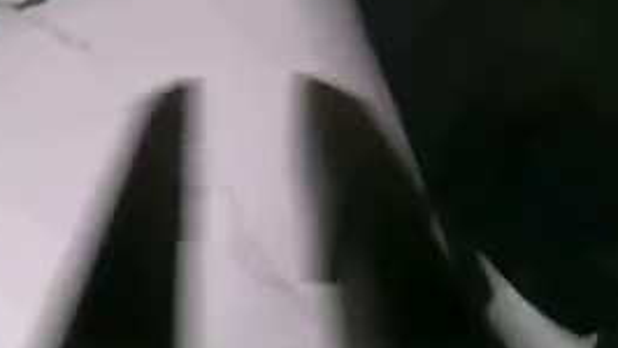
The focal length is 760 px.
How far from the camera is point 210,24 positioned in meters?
1.392

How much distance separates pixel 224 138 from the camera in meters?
1.277

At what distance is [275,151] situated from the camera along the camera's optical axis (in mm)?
1239

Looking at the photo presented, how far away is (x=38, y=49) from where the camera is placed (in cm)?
146.5

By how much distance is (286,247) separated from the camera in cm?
116.3

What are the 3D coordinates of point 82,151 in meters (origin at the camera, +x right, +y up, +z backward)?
(-0.409, 0.039, -1.328)

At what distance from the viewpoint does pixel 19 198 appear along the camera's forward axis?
1314mm

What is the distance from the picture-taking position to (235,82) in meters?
1.321

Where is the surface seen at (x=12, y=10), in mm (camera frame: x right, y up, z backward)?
(-635, 352, -1537)

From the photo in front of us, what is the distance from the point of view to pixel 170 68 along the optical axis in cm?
136.0

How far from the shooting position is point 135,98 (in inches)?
52.79
